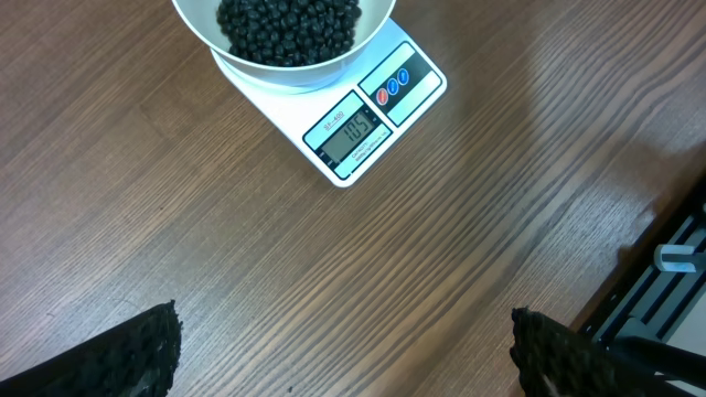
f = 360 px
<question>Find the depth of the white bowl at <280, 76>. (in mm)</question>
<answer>Around 262 mm.</answer>
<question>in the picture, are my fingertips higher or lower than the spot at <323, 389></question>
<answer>Higher.</answer>
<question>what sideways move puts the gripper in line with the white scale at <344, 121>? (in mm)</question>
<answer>9 mm to the left.</answer>
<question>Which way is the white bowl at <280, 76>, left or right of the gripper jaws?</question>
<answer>Left.</answer>
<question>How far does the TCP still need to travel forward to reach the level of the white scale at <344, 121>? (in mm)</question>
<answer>Around 255 mm.</answer>
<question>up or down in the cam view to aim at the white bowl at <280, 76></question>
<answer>Up.</answer>
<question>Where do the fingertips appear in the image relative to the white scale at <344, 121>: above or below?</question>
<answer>Below.</answer>
